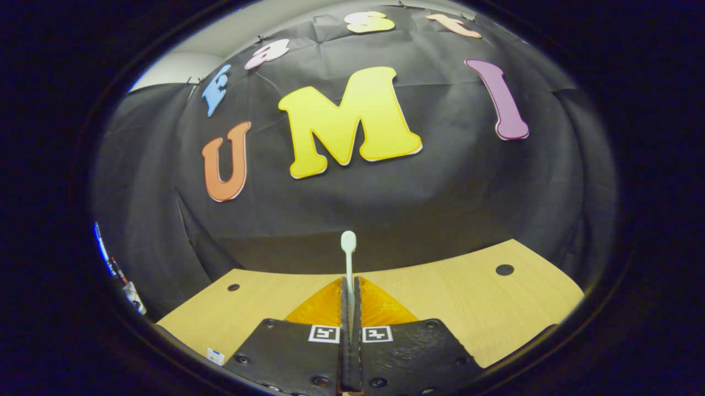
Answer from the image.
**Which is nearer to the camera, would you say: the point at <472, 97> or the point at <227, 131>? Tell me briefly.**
That's the point at <472, 97>.

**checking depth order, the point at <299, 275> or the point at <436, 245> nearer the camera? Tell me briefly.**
That's the point at <436, 245>.

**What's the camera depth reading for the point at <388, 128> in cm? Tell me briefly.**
Depth: 36.6 cm.

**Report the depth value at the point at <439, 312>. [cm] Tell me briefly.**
About 26.7 cm.

